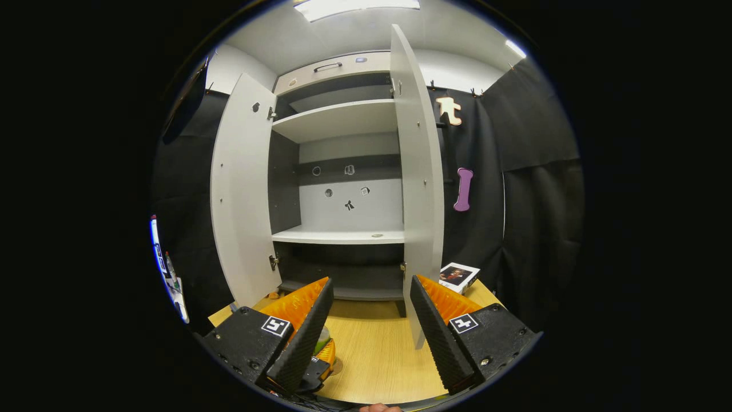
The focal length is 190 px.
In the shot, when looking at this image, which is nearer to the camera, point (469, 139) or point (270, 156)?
point (270, 156)

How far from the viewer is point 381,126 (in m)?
0.628

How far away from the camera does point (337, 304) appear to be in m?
0.661

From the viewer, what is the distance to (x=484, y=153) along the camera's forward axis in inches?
38.33

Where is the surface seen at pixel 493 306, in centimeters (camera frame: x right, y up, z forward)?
(7.2, -6.3, 7.1)

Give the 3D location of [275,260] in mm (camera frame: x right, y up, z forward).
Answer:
(-346, -213, 601)

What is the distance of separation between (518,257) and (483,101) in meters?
1.321

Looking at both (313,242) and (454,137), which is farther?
(454,137)

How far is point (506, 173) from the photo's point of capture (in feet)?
3.147

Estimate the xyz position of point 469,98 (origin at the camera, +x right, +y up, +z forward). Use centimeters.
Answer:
(74.9, 93.0, 91.6)

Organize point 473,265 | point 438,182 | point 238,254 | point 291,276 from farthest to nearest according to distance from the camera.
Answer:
point 473,265 → point 291,276 → point 238,254 → point 438,182

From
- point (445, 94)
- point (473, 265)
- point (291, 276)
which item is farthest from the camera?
point (473, 265)

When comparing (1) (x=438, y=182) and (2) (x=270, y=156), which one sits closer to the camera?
(1) (x=438, y=182)

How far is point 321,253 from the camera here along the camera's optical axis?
34.37 inches

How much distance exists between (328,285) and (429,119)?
0.237m

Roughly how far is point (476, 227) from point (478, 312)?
1181 millimetres

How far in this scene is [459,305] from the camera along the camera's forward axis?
8.9 centimetres

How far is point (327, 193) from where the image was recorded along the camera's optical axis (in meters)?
0.795

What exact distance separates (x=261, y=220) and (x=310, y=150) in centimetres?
44.5

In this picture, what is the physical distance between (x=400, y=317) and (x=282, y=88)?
109.2cm

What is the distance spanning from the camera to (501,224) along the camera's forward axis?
3.424ft

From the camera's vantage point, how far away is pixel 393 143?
704 mm

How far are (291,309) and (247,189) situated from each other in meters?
0.527
